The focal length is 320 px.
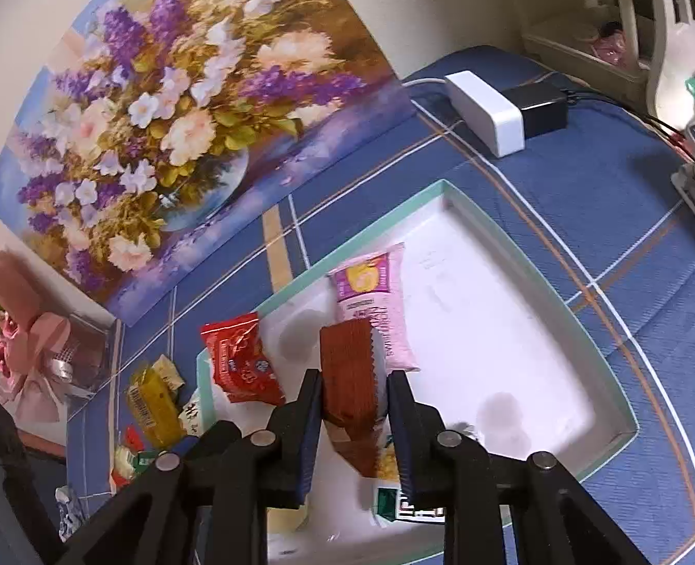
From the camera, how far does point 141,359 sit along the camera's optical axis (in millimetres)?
426

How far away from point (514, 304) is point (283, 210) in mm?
292

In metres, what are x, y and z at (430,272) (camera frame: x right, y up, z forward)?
(0.065, 0.008, 0.243)

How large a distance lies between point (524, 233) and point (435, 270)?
78mm

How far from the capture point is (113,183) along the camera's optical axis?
1.063 ft

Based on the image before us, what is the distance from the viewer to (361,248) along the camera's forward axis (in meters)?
0.264

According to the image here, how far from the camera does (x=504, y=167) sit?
25.3 centimetres

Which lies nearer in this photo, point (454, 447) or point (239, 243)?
point (454, 447)

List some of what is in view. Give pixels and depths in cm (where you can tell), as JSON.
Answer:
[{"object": "pink wrapped bouquet", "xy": [30, 344]}, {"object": "white charger block", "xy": [485, 111], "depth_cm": 23.2}, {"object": "table", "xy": [604, 220], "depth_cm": 18.4}]

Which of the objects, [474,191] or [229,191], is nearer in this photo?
[474,191]

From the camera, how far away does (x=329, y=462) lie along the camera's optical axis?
0.690ft

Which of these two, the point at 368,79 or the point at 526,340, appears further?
the point at 368,79

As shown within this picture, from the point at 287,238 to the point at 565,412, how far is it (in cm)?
31.7

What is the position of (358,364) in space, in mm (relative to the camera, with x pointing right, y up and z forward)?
(4, -29, 111)

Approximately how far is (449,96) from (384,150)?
10.4cm

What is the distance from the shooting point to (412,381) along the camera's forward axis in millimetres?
211

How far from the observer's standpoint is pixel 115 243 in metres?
0.381

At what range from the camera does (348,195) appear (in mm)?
337
